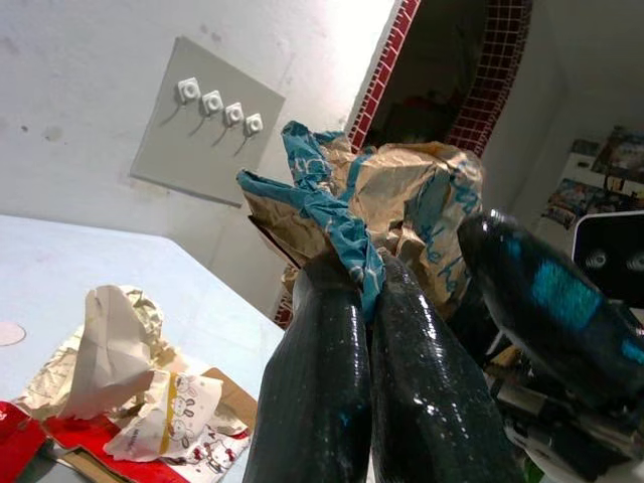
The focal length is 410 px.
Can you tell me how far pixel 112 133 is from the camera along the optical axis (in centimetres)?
76.8

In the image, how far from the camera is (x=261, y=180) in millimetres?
104

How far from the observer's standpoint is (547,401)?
5.16 inches

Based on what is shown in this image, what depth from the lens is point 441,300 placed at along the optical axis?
0.13m

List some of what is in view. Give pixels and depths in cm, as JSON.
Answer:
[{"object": "white crumpled paper", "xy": [116, 348], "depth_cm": 28.4}, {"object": "bag", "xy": [401, 202], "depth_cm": 12.5}]

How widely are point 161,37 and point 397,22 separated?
0.73 m

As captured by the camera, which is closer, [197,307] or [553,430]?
[553,430]

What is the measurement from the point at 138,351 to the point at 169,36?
68.8 centimetres

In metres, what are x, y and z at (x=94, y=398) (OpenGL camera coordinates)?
(-0.158, -0.106, -0.272)

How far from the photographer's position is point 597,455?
0.422 ft

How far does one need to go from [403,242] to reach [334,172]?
31 millimetres

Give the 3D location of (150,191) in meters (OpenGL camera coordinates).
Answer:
(-0.374, 0.111, -0.855)

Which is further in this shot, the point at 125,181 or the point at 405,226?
the point at 125,181

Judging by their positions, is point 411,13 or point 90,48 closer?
point 90,48

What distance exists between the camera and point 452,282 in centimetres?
13.6

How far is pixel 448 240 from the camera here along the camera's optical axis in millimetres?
134

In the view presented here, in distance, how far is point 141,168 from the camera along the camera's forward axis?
0.83m

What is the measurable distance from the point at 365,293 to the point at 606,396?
93 millimetres
